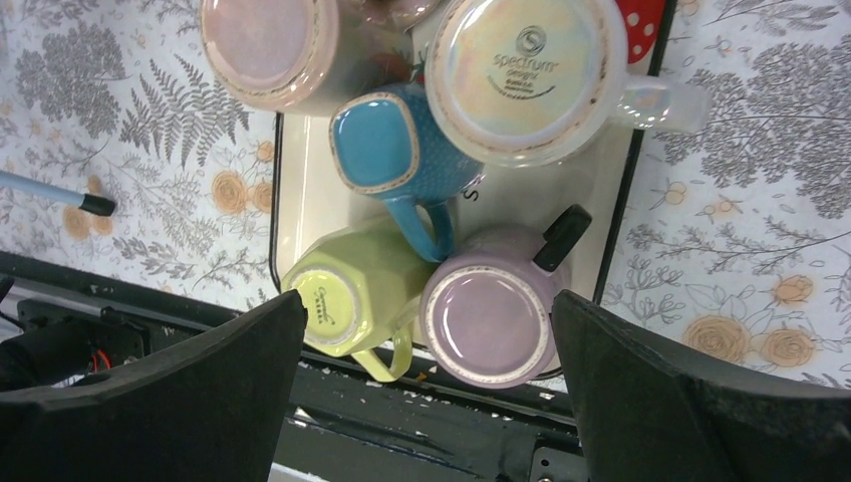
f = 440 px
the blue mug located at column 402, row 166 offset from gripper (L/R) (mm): 13 to the left
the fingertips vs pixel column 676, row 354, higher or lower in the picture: higher
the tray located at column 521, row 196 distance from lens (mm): 309
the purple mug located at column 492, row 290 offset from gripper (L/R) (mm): 35 to the right
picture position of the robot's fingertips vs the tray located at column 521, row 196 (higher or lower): lower
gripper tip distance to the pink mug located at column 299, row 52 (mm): 147
